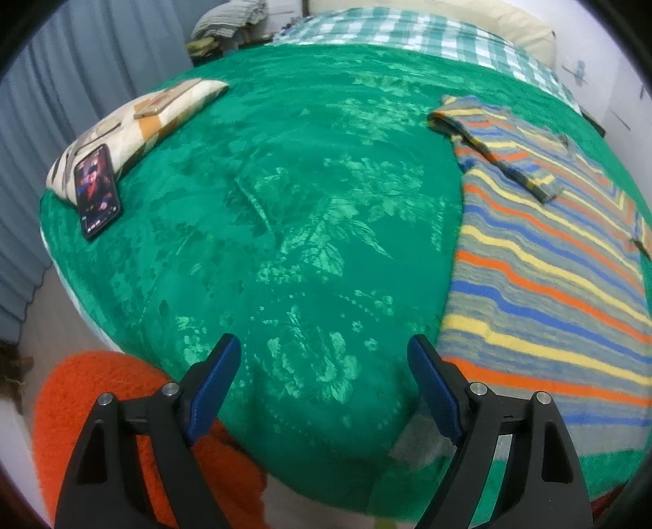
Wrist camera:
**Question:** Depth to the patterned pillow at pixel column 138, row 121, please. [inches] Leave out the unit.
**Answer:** 12

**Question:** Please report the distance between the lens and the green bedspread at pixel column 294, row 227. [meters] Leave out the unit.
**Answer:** 0.20

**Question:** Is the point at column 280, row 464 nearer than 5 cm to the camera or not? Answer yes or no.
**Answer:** No

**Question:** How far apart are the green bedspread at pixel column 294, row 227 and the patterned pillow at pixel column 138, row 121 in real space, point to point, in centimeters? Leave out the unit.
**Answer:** 40

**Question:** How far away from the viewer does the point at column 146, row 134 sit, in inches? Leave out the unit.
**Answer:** 12

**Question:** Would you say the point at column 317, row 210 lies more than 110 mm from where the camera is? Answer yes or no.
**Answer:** Yes

